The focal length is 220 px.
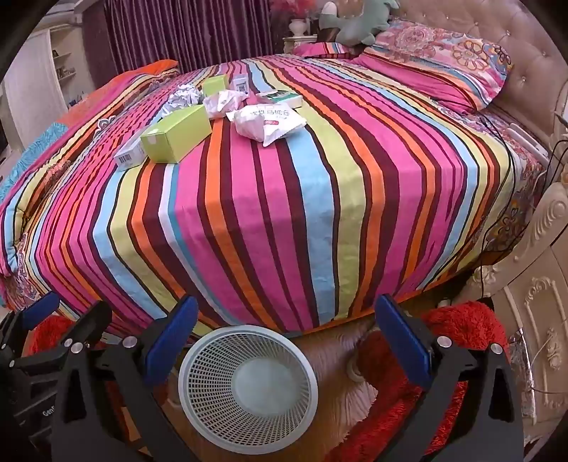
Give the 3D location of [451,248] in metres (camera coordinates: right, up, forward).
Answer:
(0.300, -0.027, 0.316)

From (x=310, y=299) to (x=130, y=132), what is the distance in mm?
533

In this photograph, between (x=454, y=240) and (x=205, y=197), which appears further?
(x=454, y=240)

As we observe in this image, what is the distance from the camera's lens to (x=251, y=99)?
371 mm

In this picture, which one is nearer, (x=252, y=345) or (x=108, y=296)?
(x=108, y=296)

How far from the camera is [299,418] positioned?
0.896ft

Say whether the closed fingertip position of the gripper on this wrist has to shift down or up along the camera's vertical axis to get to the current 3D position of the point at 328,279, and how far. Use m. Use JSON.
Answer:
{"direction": "down", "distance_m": 0.027}

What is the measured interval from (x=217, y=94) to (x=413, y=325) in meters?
0.384

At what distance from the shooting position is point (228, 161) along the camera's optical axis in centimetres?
22.9

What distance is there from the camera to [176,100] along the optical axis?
317 millimetres

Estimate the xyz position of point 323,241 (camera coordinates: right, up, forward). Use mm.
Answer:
(41, -9, 246)

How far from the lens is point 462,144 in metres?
0.238

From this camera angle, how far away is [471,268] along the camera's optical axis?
1.411 feet

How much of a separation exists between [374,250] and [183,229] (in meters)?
0.234

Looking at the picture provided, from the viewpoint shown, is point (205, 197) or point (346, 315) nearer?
point (205, 197)

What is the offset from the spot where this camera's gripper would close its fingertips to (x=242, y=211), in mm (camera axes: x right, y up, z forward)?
(-45, 58, 80)

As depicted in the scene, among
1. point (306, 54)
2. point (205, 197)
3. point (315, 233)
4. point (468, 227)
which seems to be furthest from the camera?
point (306, 54)

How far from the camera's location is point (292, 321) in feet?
1.225

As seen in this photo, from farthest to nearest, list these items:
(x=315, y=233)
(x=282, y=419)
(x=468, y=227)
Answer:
(x=282, y=419)
(x=468, y=227)
(x=315, y=233)

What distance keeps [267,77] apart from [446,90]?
51.2 cm

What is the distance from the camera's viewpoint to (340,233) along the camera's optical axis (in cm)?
24.2

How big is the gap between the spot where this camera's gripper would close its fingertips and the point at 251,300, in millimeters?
182

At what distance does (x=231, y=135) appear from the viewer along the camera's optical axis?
26.3 cm

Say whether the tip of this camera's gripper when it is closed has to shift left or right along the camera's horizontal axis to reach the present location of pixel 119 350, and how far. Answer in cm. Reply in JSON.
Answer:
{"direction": "left", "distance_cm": 6.3}

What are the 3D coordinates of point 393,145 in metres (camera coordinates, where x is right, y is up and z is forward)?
(0.132, 0.110, 0.234)

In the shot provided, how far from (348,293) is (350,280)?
3.2 cm

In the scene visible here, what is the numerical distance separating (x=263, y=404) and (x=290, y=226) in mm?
495
